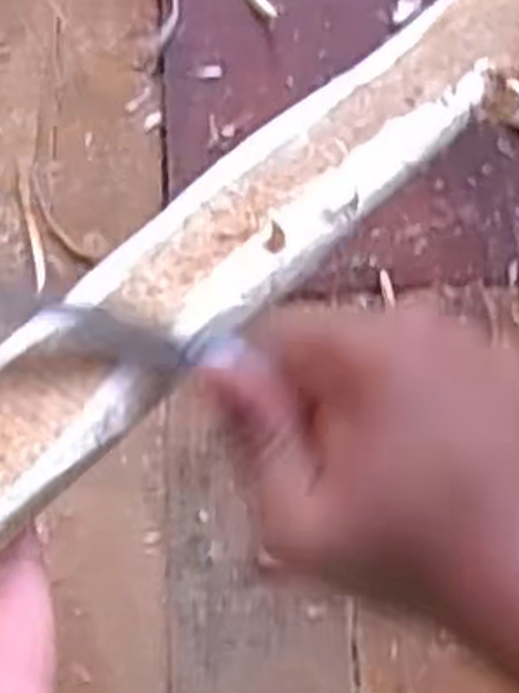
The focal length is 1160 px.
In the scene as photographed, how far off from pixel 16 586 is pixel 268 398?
0.089 metres

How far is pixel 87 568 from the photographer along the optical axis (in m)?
0.576

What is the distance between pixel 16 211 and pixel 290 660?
28.2 centimetres

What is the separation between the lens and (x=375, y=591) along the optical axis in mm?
334

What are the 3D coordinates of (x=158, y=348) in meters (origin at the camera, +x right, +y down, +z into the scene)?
(-0.031, 0.000, 0.354)

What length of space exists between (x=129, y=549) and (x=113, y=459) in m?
0.045

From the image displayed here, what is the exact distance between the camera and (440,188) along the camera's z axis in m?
0.649

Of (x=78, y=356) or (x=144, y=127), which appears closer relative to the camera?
(x=78, y=356)

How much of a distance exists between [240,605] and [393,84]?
10.02 inches

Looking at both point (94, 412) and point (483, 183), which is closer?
point (94, 412)

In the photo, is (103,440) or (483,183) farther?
(483,183)

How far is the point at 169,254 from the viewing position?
37.6 cm

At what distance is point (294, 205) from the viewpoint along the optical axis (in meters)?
0.406

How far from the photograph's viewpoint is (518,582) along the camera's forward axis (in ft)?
1.098

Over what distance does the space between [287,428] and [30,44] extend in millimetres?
433

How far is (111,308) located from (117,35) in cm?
38.8

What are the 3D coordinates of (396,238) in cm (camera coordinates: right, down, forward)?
(7.5, -5.9, 63.6)

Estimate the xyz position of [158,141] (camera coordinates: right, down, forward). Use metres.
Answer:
(-0.059, -0.119, 0.666)

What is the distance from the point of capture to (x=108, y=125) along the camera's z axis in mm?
670

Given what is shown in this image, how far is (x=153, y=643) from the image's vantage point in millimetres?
560

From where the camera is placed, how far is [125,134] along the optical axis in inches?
26.30
